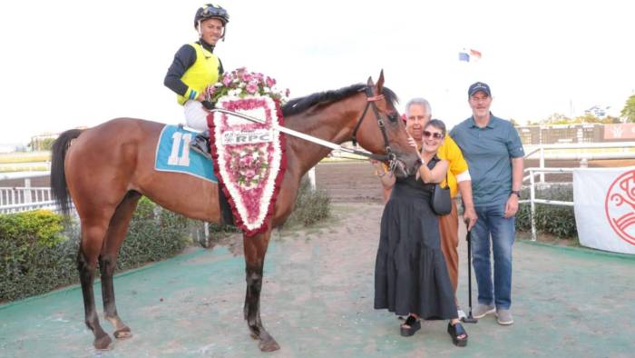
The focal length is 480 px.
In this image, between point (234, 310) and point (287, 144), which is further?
point (234, 310)

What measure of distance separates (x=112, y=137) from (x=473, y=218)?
10.0ft

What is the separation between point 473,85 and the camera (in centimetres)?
408

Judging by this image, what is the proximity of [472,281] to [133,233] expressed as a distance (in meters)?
4.41

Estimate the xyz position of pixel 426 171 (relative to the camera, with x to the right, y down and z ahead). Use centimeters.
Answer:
(81, -6, 354)

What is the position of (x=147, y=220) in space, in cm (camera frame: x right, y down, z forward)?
(-240, 58, 675)

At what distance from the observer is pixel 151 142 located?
389 cm

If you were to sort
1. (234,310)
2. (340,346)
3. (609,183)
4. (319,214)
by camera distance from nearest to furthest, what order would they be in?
(340,346) → (234,310) → (609,183) → (319,214)

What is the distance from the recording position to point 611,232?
6.20 metres

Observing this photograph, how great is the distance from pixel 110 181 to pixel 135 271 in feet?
9.38

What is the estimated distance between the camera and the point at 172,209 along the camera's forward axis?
4008 mm

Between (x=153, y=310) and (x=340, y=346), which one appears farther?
(x=153, y=310)

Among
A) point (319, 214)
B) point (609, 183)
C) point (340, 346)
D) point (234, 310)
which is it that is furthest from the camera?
point (319, 214)

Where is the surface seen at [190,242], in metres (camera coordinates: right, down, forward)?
(-2.04, 1.01, 7.65)

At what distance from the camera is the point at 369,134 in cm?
369

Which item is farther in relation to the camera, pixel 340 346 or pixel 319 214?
pixel 319 214

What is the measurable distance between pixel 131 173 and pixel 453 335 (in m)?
2.87

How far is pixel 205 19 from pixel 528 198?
6.12 meters

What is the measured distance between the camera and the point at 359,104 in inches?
146

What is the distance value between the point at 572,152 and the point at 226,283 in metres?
25.6

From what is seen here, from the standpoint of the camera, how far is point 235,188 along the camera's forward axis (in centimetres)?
371

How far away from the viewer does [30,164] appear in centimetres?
1359

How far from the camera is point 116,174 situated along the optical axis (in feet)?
12.6
